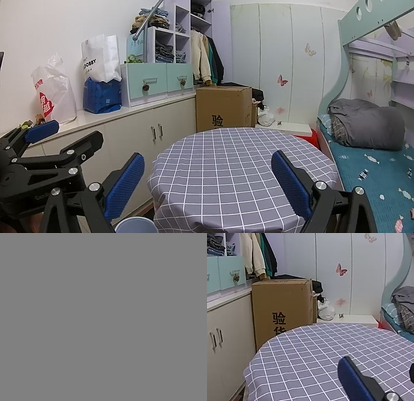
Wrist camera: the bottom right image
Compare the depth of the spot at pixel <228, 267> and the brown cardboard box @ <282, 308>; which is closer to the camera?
The spot at pixel <228, 267>.

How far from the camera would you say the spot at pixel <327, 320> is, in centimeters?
182.3cm.

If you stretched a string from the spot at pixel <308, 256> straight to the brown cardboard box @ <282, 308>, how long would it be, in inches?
32.5in.

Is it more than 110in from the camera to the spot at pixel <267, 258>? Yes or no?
No.

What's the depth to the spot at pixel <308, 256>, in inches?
74.1in.

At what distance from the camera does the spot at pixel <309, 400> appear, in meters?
0.355m.

